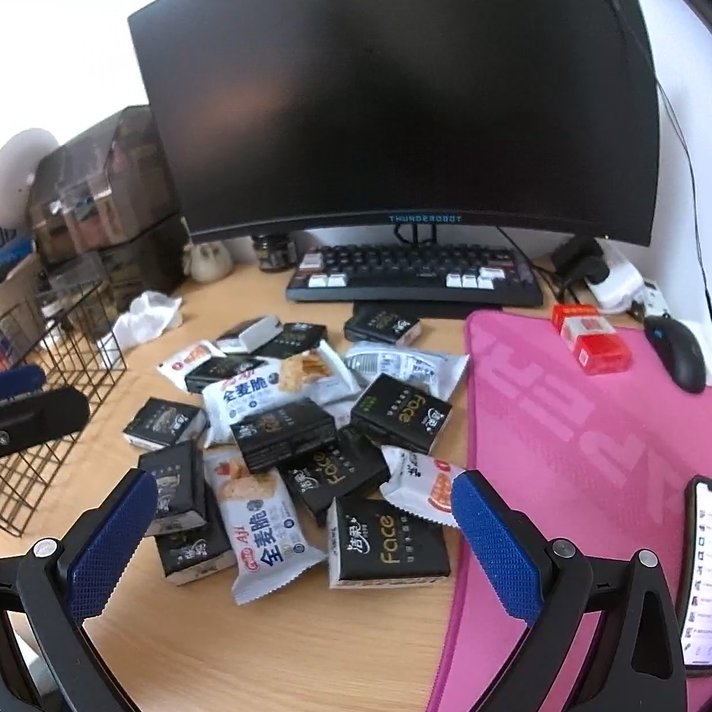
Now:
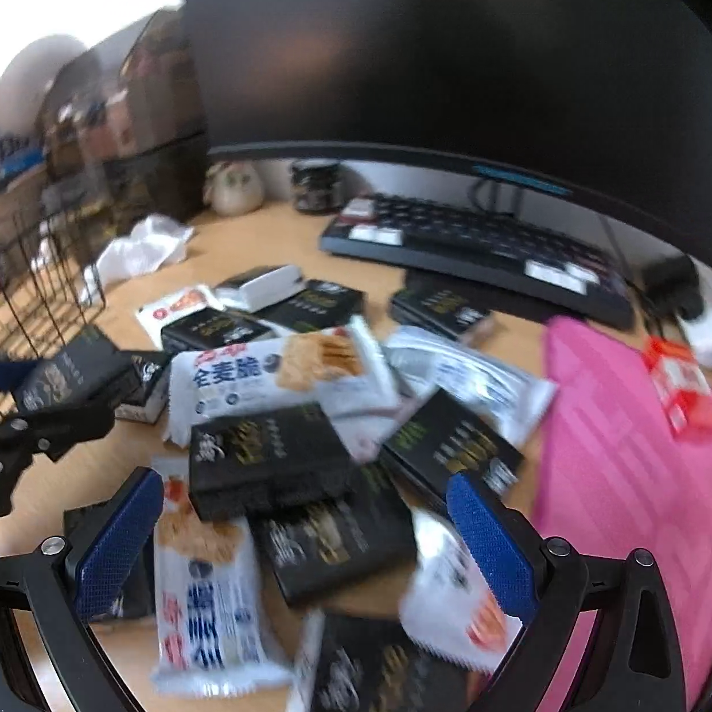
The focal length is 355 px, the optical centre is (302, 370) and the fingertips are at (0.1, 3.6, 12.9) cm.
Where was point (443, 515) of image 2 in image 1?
[399, 446]
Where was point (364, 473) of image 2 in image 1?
[345, 432]
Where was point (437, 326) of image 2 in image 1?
[379, 338]
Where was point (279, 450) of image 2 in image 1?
[290, 422]
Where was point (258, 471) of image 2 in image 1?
[280, 435]
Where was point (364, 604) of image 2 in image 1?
[361, 495]
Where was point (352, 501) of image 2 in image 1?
[340, 448]
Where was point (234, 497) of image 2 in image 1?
[269, 453]
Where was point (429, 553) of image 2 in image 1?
[394, 464]
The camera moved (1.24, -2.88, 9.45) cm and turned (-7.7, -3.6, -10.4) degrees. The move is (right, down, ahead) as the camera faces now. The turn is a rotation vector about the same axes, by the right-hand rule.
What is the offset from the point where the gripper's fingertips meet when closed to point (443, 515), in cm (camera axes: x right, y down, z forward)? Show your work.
In image 1: (399, 446)
Lens distortion: too large to triangulate
Estimated depth: about 13.5 cm
Right of the camera: about 6.1 cm
Down from the camera: about 6.2 cm
Offset = (right, down, depth) - fingertips = (6.1, 6.2, 13.5) - (0.1, 3.6, 12.9) = (6.0, 2.6, 0.6) cm
Would the fingertips close on that exact spot? no
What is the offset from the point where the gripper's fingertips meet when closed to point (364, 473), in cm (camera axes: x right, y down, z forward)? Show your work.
In image 1: (345, 432)
Lens distortion: small
Corrected for the turn = (345, 432) rotated by (7.7, 3.6, 10.4) degrees = (359, 393)
Parallax in y = 393 - 473 = -80 px
Pixels from centre = 393 - 370 = 23 px
Depth = (focal length * move down - pixels from centre * move ahead) / parallax = (355 * (-2.88) - 23 * 9.45) / (-80) = (-1022.4 - 217.35) / (-80) = -1239.75 / (-80) = 15.5 cm
Right of the camera: about 2.8 cm
Down from the camera: about 4.7 cm
Offset = (right, down, depth) - fingertips = (2.8, 4.7, 15.5) - (0.1, 3.6, 12.9) = (2.7, 1.1, 2.6) cm
Would the fingertips close on that exact spot? no
